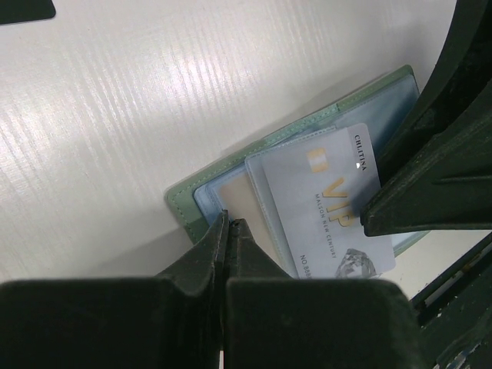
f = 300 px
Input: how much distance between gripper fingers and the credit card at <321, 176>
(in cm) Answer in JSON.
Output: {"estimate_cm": 4.9}
